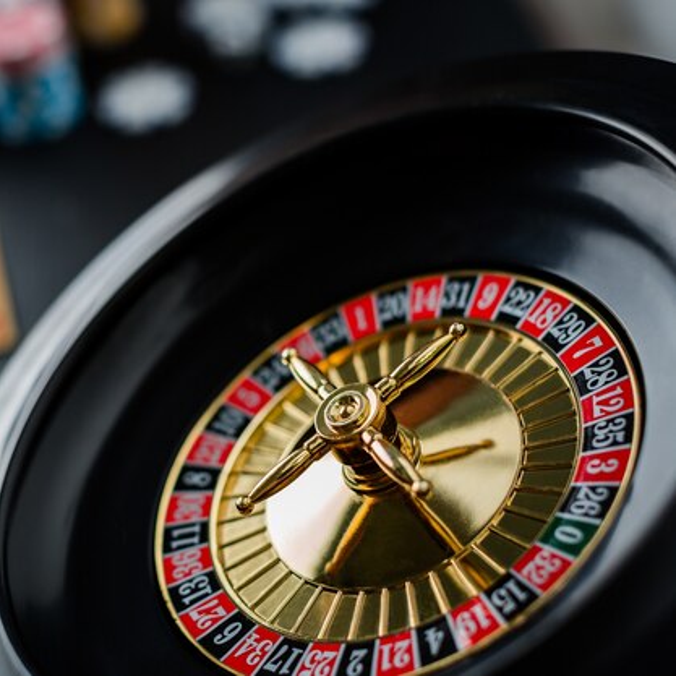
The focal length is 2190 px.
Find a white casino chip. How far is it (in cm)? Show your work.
Position in the image: (146, 98)
Endpoints: (96, 109), (195, 88)
Apparent span = √((195 - 96)² + (109 - 88)²) = 101 px
Physical span ≈ 4.0 cm
Distance = focal length · physical span / apparent span = 2190 · 4.0 / 101 = 86.7 cm
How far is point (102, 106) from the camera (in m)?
0.869
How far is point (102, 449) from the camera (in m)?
0.599
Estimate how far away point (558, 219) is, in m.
0.585
